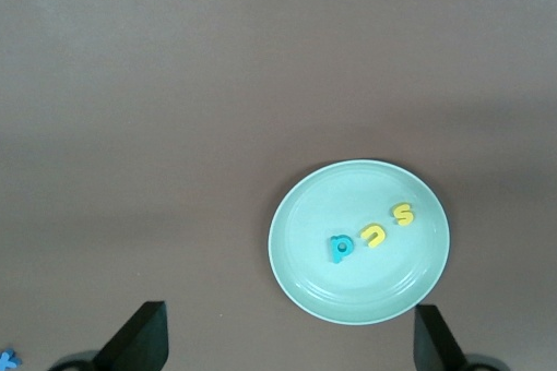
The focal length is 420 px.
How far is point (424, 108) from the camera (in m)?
0.45
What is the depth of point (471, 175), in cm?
46.8
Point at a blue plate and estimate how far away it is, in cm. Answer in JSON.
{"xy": [345, 280], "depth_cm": 49.5}
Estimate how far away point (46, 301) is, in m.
0.50
